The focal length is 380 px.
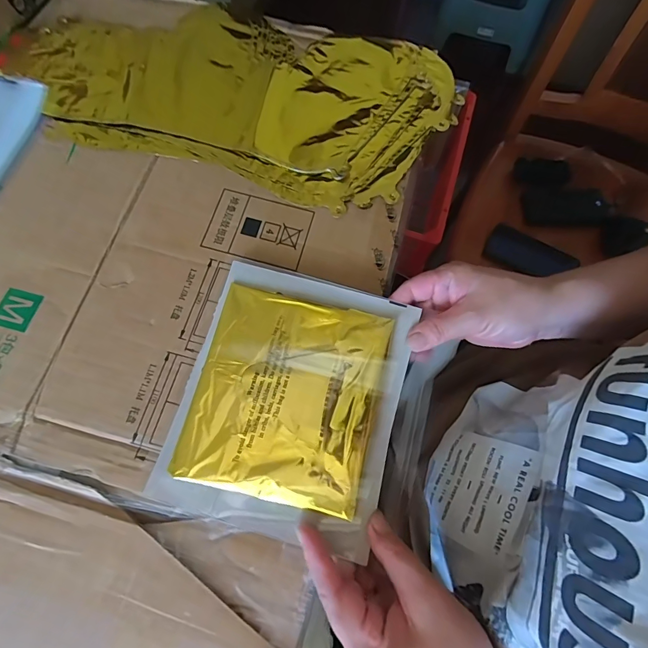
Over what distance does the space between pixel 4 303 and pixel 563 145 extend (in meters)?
1.083

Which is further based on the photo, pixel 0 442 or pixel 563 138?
pixel 563 138

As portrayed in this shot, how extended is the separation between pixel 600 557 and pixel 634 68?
0.983m

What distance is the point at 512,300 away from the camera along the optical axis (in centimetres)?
28.3

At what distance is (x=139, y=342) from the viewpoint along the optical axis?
1.032 feet

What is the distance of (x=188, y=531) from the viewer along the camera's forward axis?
27.9cm

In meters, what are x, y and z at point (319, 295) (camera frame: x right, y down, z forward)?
(-0.004, -0.024, 0.320)

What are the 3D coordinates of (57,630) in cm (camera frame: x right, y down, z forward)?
(-17.5, 20.1, 25.4)

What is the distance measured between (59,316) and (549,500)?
1.229 feet

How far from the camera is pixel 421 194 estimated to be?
81.7 cm

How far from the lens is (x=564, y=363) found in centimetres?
36.3

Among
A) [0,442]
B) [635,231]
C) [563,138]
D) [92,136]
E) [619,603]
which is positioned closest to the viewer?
[619,603]

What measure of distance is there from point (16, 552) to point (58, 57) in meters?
0.471

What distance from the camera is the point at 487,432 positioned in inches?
13.51

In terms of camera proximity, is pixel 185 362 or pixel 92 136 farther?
pixel 92 136

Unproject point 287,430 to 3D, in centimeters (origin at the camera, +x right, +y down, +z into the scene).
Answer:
(-2.7, 7.9, 28.8)

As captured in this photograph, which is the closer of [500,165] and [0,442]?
[0,442]

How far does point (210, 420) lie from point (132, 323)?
109mm

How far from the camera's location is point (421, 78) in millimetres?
422

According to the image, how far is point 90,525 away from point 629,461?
333mm

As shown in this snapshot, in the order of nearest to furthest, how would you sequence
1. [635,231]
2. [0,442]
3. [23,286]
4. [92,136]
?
[0,442], [23,286], [92,136], [635,231]

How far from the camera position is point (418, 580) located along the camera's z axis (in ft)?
0.792

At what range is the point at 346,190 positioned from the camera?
14.64 inches
